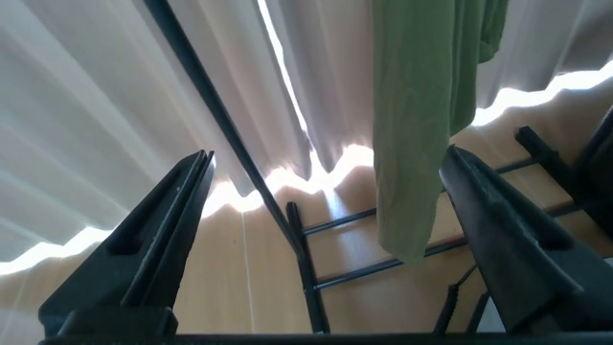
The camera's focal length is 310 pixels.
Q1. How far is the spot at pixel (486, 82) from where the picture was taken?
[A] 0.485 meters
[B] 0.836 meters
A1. B

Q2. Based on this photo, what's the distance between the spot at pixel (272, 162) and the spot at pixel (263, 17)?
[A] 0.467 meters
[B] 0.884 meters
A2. A

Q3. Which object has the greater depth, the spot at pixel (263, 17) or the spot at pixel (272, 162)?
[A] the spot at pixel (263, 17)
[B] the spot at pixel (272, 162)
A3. B

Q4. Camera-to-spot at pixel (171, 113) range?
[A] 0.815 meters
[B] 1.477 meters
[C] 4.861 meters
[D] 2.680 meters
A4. A

